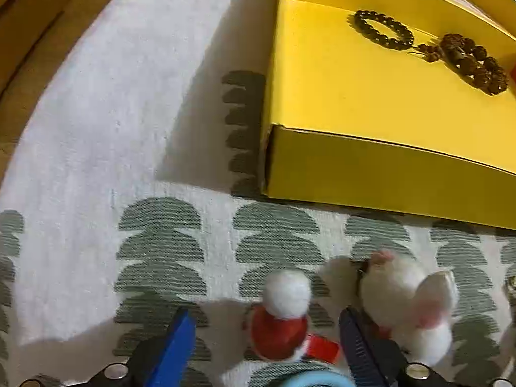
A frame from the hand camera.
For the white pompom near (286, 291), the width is 0.014 metres.
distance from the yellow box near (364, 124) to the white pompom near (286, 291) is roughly 0.152 metres
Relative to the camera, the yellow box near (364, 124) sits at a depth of 0.191 metres.
